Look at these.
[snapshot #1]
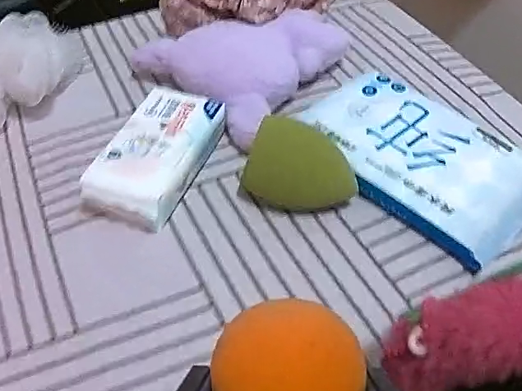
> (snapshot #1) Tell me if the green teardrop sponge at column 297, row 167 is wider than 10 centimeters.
No
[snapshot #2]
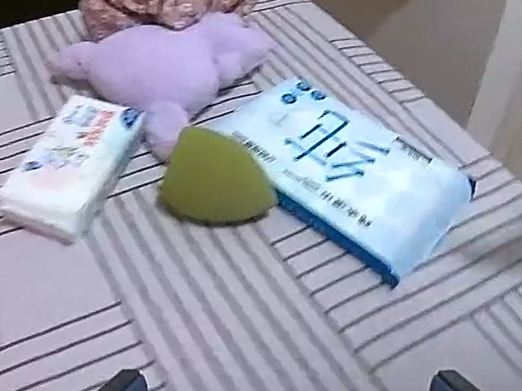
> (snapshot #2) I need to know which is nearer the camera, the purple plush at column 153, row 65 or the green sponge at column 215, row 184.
The green sponge, I think.
